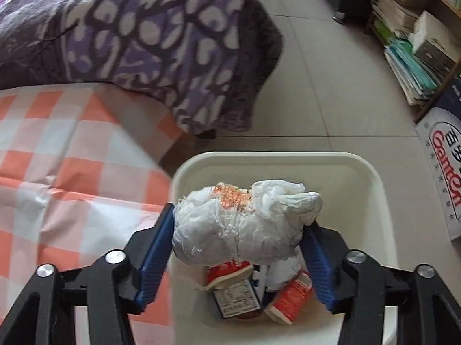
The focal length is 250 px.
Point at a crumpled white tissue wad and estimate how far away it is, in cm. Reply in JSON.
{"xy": [241, 227], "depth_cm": 8.8}
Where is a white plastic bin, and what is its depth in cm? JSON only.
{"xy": [278, 162], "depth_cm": 26.0}
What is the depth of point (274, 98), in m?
0.652
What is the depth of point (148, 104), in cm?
39.2
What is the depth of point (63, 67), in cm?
31.7
